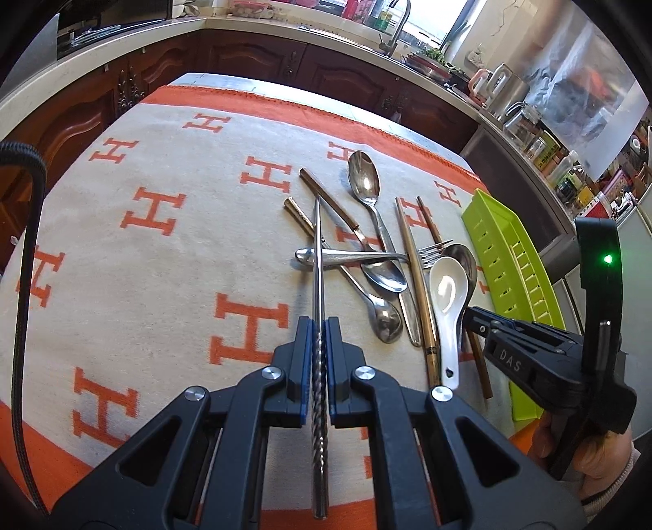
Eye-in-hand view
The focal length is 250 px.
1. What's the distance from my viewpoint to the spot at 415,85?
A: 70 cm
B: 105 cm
A
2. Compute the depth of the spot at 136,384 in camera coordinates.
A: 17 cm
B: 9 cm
B
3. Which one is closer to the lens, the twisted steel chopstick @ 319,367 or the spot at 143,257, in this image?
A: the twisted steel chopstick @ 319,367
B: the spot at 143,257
A
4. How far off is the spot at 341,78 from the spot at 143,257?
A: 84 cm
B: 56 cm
A
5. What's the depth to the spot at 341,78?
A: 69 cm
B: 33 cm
A
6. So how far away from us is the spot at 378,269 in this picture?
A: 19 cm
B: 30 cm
A
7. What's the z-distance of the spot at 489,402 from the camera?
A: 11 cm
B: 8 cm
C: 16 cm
C
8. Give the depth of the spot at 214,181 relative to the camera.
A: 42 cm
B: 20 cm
B
